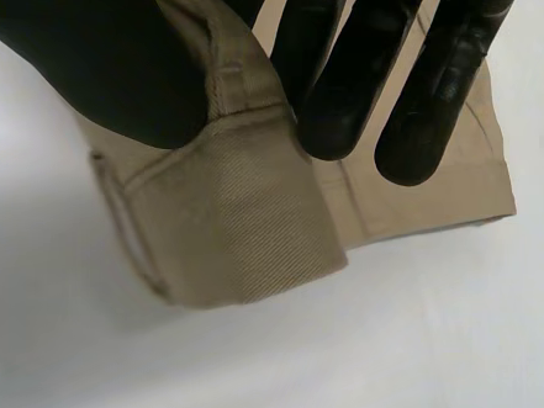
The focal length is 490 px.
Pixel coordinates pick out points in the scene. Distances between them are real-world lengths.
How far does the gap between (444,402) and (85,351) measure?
0.23m

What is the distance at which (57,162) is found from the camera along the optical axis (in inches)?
9.55

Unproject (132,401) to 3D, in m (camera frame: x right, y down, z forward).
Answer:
(-0.069, 0.097, 0.244)

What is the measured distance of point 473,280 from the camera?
372 mm

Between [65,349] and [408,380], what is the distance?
21.3cm

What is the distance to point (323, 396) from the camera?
0.963ft

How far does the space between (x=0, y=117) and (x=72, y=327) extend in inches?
4.31

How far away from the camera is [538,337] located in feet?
1.29

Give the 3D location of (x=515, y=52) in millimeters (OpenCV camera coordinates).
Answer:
(236, -148, 467)

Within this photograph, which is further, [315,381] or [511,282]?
[511,282]

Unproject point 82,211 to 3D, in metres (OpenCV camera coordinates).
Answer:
(-0.097, 0.004, 0.245)

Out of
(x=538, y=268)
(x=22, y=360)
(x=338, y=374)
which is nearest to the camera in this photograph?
(x=22, y=360)

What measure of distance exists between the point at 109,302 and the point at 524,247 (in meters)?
0.34

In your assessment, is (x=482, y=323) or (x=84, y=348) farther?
(x=482, y=323)

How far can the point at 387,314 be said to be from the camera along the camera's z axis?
326 millimetres

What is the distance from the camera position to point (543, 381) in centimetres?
38.6

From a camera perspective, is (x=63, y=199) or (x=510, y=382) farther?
(x=510, y=382)

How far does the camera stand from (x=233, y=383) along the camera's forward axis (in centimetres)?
26.9

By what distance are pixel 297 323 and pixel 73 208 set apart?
0.14m

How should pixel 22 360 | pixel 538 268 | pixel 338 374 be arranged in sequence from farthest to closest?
pixel 538 268 → pixel 338 374 → pixel 22 360

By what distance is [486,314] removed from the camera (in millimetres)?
371

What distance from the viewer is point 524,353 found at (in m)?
0.38

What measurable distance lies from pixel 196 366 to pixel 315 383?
0.07m
